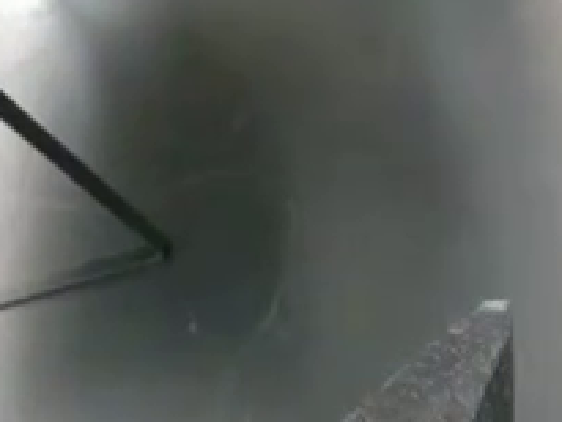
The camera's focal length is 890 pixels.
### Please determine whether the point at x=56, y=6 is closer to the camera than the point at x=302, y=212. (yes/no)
No.

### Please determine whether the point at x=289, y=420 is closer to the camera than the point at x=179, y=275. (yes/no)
Yes.

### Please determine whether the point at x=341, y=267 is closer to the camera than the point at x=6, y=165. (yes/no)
Yes.

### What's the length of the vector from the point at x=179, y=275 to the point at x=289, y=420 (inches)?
3.8

